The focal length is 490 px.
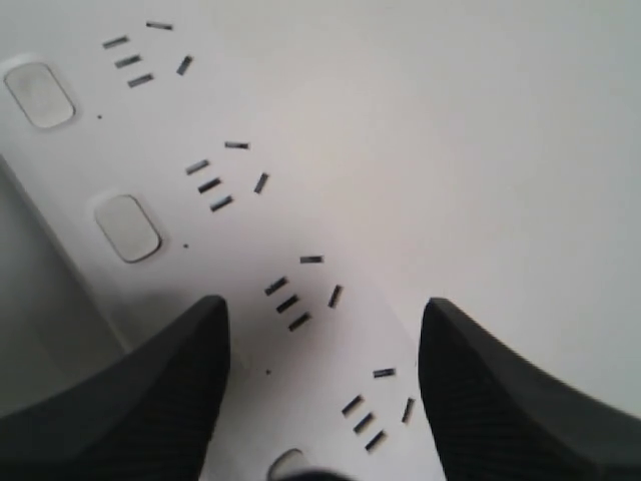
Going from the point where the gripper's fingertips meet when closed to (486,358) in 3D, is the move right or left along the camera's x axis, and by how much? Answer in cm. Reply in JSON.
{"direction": "right", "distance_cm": 2.8}

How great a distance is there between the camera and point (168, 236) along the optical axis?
5.43 inches

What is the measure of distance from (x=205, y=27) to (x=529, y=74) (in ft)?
0.574

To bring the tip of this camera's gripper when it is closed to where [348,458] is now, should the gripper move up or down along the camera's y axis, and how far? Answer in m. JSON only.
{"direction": "down", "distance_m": 0.036}

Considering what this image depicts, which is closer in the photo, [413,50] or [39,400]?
[39,400]

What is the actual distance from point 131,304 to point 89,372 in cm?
3.2

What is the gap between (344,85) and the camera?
20.7 cm

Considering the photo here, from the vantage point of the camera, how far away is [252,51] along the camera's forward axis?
7.58 inches

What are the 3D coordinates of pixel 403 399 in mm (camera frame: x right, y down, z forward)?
(26, 58, 158)

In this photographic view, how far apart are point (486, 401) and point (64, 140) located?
0.120 m

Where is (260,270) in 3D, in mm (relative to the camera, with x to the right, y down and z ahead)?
(-17, 15, 146)

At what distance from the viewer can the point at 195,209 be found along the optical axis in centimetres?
14.2

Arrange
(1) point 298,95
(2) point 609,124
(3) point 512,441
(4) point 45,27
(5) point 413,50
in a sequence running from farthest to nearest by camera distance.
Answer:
(2) point 609,124 → (5) point 413,50 → (1) point 298,95 → (4) point 45,27 → (3) point 512,441

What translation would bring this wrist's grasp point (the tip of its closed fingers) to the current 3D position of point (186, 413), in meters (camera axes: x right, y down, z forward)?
(-0.025, 0.001, -0.032)

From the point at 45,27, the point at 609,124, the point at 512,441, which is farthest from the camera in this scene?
the point at 609,124

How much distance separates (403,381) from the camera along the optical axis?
0.159 metres

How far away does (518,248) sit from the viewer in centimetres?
23.0

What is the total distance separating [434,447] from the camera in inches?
6.28

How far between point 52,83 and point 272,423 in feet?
0.363

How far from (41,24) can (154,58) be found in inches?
1.18

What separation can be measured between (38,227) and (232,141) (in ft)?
0.208

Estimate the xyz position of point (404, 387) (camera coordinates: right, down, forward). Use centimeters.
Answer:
(2.7, 5.4, 15.9)

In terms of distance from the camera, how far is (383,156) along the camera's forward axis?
0.208 m

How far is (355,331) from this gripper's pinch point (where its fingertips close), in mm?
36

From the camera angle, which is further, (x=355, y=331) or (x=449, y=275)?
(x=449, y=275)

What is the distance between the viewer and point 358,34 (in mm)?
216

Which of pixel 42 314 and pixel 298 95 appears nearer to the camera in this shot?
pixel 42 314
